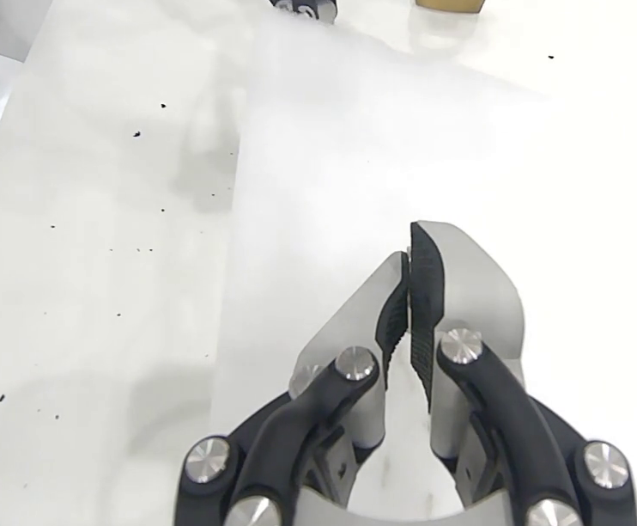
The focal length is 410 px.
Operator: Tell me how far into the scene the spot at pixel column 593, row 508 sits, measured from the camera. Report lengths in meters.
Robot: 0.057
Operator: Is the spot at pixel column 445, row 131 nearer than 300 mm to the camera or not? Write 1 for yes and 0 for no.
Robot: 1
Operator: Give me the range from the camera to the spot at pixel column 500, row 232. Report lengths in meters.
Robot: 0.214
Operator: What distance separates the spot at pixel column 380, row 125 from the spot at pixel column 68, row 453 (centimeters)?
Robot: 21.6
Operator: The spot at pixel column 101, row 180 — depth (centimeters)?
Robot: 22.1
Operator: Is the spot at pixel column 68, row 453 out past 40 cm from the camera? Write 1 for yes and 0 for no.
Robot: 0
